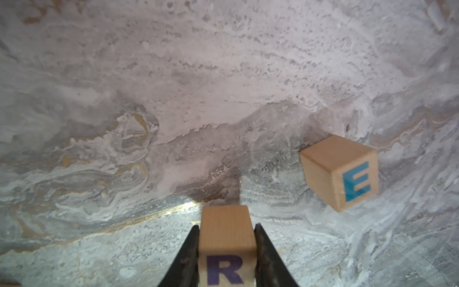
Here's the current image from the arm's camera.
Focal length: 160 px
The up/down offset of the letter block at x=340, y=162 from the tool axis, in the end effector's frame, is 3.8 cm up.
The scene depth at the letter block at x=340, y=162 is 8.9 cm.
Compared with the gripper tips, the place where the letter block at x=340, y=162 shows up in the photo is higher.
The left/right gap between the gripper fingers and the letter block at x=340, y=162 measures 6.2 cm right.
